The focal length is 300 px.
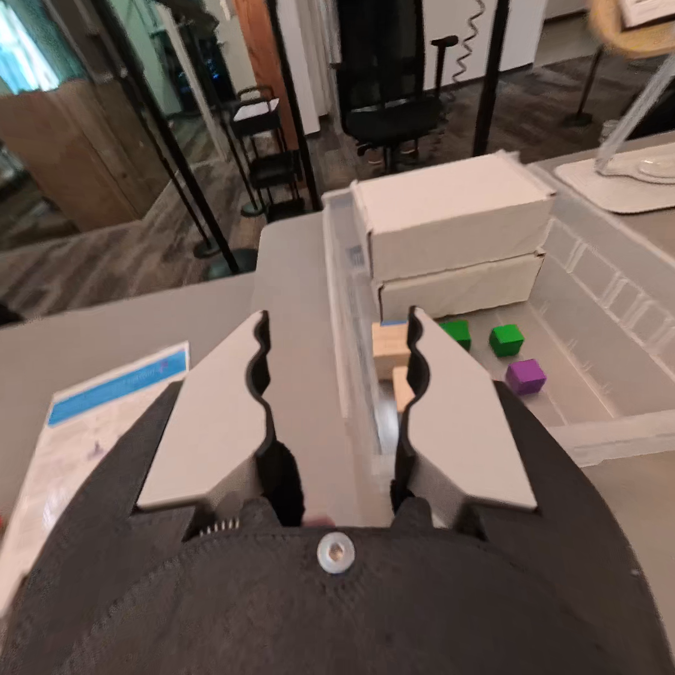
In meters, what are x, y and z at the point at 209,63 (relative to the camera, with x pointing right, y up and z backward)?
(-1.467, 3.146, -3.530)

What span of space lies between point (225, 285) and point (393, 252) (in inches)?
16.61

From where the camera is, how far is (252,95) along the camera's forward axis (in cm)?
333.9

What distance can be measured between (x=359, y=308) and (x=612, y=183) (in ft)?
1.346

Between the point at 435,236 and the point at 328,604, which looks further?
the point at 435,236

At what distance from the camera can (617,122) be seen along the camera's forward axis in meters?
2.078

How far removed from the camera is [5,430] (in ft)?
1.459

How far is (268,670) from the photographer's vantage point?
0.123 feet

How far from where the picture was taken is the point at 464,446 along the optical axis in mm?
70

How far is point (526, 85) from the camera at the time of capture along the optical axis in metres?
3.367

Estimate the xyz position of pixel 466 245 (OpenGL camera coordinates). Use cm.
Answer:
(11.5, 8.2, -27.1)

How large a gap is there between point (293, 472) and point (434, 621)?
8.69 inches

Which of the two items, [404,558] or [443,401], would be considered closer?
[404,558]

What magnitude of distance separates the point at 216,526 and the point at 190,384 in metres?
0.040

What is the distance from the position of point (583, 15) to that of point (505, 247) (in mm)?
6093

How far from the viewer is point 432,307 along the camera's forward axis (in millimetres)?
312

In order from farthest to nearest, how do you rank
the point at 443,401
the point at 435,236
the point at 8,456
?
the point at 8,456 → the point at 435,236 → the point at 443,401

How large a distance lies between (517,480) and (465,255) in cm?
25.2

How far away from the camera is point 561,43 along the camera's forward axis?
3.839 m

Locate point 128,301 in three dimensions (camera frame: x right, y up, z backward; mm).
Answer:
(-424, 73, -617)

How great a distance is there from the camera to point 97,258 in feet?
7.813

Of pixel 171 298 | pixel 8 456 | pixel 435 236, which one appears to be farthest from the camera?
pixel 171 298

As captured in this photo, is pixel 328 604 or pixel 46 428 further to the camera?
pixel 46 428
